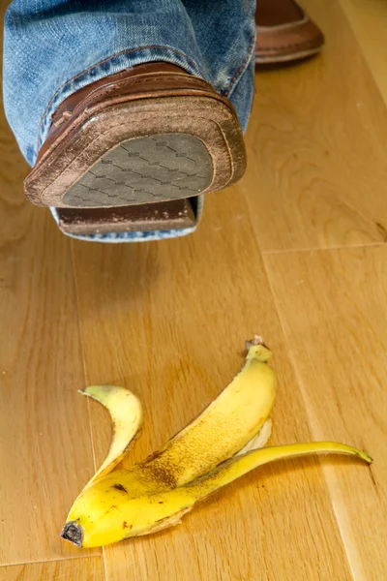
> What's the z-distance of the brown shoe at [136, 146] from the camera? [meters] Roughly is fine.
I'd say 0.61 m.
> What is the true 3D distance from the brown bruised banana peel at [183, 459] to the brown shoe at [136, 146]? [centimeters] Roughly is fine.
Straight line: 19 cm.
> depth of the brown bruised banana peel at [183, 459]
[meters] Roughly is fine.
Roughly 0.67 m from the viewpoint.
